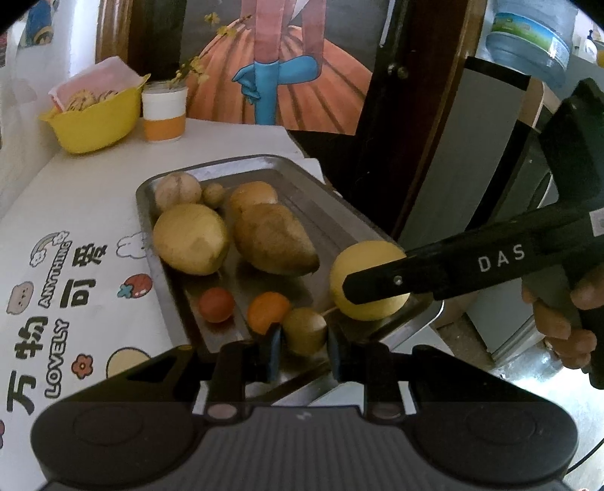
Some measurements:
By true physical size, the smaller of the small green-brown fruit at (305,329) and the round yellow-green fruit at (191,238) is the small green-brown fruit.
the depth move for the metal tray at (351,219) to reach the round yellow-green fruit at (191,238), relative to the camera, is closer
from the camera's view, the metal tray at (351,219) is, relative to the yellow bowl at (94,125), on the right.
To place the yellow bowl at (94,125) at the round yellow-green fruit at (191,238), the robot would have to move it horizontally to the right in the image.
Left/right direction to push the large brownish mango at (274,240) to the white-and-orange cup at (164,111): left.
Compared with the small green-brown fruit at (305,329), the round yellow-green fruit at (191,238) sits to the left in the photo.
